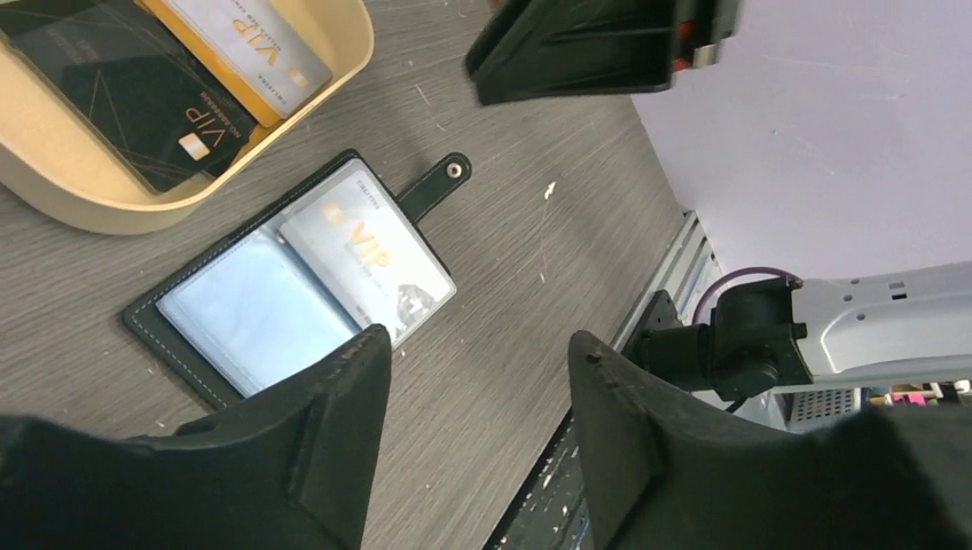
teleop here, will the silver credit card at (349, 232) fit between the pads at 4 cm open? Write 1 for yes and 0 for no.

0

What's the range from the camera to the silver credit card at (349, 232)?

approx. 25.8 cm

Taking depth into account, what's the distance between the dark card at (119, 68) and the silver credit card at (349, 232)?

approx. 11.8 cm

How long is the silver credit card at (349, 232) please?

approx. 8.9 cm

